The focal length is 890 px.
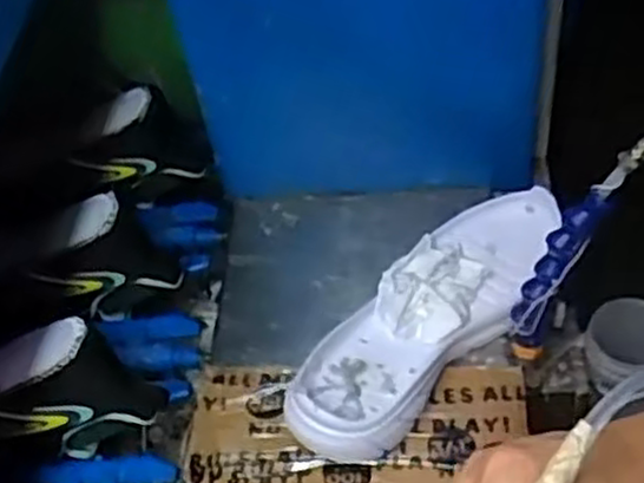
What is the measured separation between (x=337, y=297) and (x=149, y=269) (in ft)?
0.547

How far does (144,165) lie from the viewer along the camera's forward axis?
33.35 inches

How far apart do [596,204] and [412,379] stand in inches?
7.16

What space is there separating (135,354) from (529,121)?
1.449 feet

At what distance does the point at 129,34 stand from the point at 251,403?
35.0 cm

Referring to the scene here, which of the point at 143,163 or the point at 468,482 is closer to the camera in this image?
the point at 468,482

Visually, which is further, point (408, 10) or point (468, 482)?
point (408, 10)

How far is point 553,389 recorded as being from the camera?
28.85 inches

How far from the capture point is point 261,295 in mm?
771

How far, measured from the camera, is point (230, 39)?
0.721 m

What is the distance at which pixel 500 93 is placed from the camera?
33.78 inches

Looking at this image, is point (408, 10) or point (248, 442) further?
point (408, 10)

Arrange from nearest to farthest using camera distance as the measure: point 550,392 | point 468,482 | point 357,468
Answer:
point 468,482
point 357,468
point 550,392

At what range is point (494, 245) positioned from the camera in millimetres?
738

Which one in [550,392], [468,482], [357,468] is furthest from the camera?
[550,392]

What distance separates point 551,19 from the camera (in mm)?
847

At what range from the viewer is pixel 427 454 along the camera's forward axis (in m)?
0.638

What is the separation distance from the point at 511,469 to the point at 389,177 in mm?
515

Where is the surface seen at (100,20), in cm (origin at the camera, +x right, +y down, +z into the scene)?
(-19.5, -19.4, 78.8)

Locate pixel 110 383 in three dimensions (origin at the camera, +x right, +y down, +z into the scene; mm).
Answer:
(-159, 106, 661)

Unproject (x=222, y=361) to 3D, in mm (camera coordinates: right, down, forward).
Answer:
(-83, 100, 729)

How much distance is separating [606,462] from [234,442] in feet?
1.134

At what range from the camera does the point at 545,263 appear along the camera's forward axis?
2.107 feet
